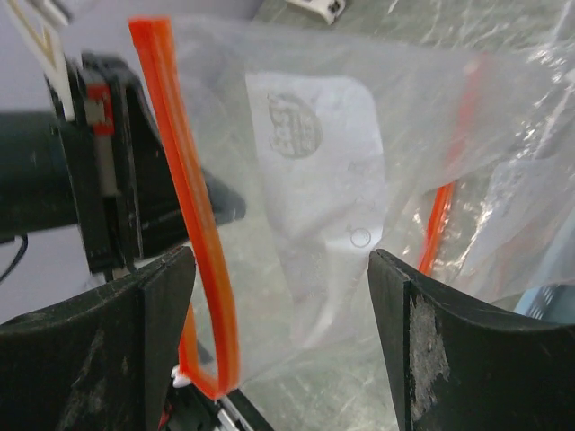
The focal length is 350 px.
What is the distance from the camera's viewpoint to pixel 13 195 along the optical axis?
0.15 meters

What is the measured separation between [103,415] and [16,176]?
0.12 m

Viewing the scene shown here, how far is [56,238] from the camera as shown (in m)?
0.58

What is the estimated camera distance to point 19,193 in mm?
148

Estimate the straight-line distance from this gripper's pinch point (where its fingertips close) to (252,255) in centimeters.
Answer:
29.3

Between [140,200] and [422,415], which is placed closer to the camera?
[422,415]

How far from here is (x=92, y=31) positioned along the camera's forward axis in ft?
1.65

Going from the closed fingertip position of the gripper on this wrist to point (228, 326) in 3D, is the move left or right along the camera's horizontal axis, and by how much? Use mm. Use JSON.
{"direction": "left", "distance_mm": 22}

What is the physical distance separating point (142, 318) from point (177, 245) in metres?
0.12

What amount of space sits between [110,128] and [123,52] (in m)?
0.48

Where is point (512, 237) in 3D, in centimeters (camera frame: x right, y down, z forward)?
(17.8, 2.0, 28.5)

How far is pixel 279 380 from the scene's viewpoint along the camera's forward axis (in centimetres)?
36.0

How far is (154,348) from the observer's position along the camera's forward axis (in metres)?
0.10

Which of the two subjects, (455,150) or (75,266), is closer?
(455,150)

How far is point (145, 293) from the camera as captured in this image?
3.74 inches

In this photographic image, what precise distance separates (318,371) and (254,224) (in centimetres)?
19.2

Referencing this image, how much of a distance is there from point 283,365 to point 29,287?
0.47 metres

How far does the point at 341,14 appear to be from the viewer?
19.37 inches

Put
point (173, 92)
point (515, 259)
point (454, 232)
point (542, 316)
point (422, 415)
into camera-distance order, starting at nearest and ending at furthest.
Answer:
point (422, 415) → point (173, 92) → point (542, 316) → point (515, 259) → point (454, 232)

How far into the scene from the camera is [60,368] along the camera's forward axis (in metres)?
0.06

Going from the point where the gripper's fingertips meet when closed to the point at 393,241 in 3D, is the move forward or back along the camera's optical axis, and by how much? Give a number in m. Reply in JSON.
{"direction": "forward", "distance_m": 0.190}

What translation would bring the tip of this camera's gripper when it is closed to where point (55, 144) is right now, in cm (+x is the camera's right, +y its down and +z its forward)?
(-10.2, -4.7, 0.4)

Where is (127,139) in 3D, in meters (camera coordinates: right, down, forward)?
(-0.074, -0.033, 0.156)

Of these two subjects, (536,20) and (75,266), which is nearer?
(536,20)

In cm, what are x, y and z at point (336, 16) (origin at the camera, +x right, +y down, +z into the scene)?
(5.9, -27.5, 49.1)

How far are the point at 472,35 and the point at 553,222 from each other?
216 mm

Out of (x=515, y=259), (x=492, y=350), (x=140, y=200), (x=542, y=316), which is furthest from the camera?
(x=515, y=259)
